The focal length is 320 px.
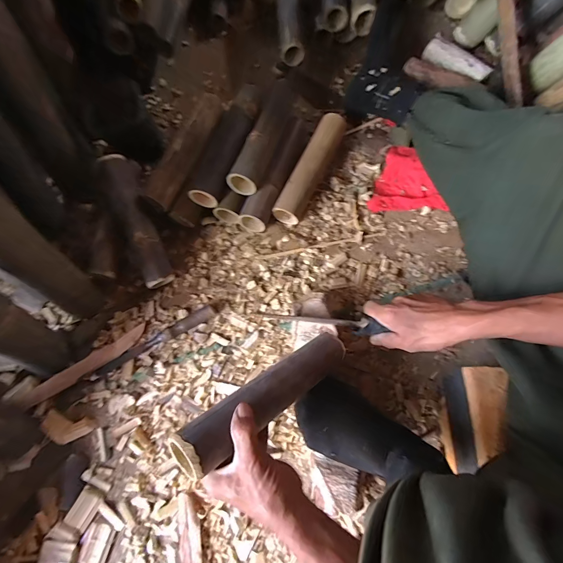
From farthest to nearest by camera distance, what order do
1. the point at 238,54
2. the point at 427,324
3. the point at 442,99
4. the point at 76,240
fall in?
the point at 238,54 > the point at 76,240 > the point at 442,99 > the point at 427,324

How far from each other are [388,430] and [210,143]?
0.592 meters

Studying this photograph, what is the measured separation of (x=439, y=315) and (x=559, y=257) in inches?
6.92

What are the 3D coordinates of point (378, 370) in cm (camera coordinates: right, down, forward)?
(17.2, 15.7, 55.5)

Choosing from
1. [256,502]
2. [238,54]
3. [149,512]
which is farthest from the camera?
[238,54]

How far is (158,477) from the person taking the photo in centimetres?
51.8

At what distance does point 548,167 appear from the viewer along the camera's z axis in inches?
16.39

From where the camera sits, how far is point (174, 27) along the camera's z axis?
81.0 cm

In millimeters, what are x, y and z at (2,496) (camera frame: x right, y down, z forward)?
(-457, 353, 516)

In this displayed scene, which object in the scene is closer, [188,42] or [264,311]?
[264,311]

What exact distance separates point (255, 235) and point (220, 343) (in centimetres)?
22.6

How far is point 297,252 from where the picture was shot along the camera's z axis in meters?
0.631

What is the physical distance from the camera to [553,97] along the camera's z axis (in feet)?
1.948

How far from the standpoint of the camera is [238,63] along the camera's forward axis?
0.788 meters

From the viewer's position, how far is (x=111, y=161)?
59.1 centimetres

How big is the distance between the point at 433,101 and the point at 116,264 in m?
0.661

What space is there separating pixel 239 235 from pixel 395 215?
0.326 meters

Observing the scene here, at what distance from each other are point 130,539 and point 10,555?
0.185 metres

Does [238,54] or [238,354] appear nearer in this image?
[238,354]

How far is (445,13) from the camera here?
814 millimetres

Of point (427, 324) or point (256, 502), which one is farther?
point (427, 324)

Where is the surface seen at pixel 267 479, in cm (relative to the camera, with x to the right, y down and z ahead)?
(-1.4, 20.4, 32.4)

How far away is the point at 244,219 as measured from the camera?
2.069 feet
